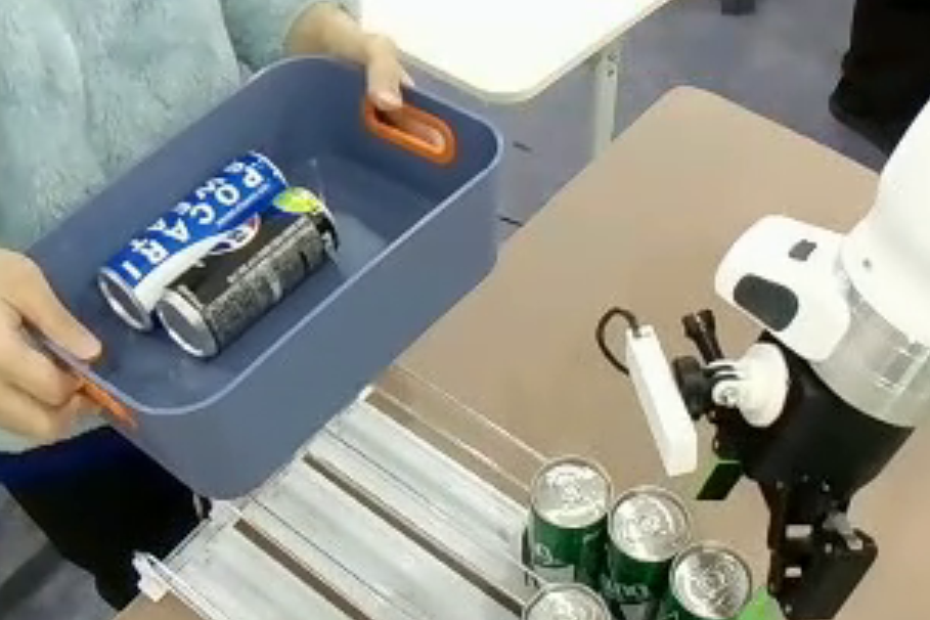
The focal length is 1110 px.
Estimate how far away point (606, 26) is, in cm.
118.4
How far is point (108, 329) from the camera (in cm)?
66.2
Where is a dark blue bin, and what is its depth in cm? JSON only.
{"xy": [225, 418], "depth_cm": 57.3}
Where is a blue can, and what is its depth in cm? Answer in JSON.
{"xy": [164, 250], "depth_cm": 65.4}
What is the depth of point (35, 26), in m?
0.611
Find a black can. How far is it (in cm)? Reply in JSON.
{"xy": [259, 262], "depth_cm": 64.7}
